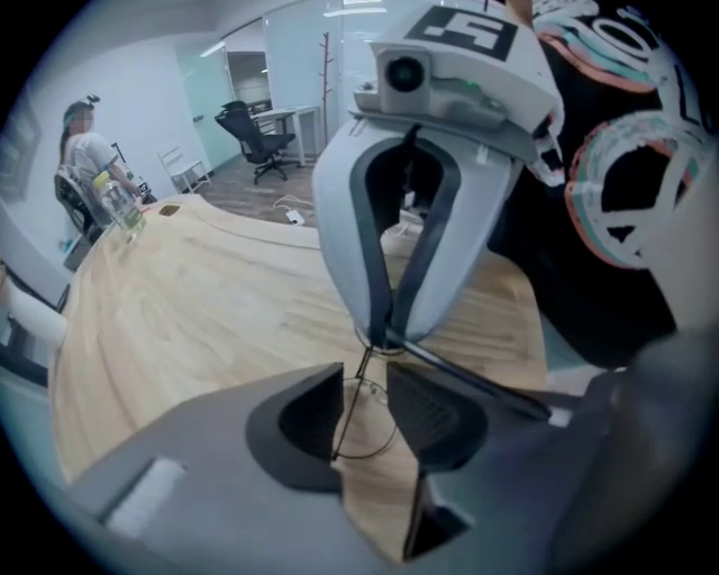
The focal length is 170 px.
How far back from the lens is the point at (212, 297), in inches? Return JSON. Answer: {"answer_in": 6.2}
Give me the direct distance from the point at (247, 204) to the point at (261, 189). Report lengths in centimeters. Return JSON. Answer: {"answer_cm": 33.2}
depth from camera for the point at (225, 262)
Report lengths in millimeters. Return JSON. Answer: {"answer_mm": 185}
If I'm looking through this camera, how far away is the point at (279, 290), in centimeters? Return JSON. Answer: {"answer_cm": 16.6}
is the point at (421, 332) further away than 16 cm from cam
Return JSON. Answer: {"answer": false}
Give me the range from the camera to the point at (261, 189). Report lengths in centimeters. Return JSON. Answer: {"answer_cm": 174.3}
